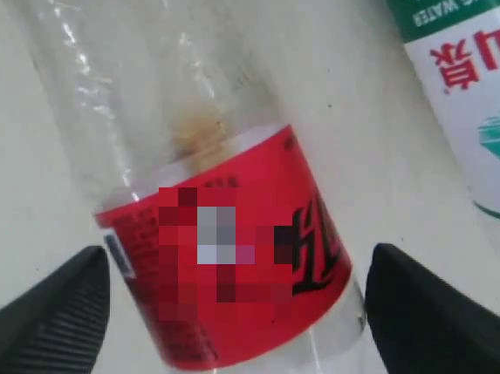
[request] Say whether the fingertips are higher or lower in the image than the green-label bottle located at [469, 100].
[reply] Lower.
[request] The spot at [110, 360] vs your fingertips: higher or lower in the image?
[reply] Lower.
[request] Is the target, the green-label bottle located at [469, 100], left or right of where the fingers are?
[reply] Right.
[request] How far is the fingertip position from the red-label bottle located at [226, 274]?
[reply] 0.022 m.
